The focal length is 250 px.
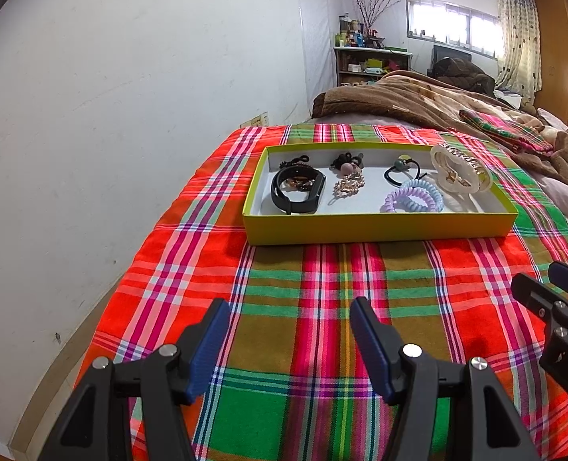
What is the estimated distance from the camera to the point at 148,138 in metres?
0.723

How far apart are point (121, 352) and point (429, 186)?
13.34 inches

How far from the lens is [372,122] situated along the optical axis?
493mm

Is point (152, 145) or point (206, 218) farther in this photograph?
point (152, 145)

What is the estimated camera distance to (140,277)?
200 millimetres

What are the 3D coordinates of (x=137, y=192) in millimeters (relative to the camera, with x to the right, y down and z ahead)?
(-519, -139, 750)

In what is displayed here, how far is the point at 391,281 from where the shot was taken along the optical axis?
173mm

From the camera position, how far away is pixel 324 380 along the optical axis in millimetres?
126

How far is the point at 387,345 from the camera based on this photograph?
0.248 feet

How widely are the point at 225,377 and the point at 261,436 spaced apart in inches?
1.77

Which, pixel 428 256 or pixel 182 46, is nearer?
pixel 428 256

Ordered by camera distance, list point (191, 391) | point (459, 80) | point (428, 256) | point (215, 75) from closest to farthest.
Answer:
point (191, 391) < point (428, 256) < point (215, 75) < point (459, 80)

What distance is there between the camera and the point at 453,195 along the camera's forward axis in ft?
0.786

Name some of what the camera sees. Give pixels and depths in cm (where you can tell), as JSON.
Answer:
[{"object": "black band", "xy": [298, 192]}, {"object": "yellow tray", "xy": [376, 230], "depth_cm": 19.1}, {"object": "white wall", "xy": [113, 104], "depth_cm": 55.4}, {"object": "black hair tie", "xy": [402, 167]}, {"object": "plaid cloth", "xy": [332, 283], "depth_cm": 18.0}, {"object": "beaded clip", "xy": [348, 184], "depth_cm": 26.5}]

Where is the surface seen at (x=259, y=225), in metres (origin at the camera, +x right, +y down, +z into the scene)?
(-0.020, -0.004, 0.198)

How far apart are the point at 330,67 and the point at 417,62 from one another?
3.113ft

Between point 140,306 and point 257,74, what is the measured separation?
50.74 inches

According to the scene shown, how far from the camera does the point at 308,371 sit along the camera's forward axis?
0.132m
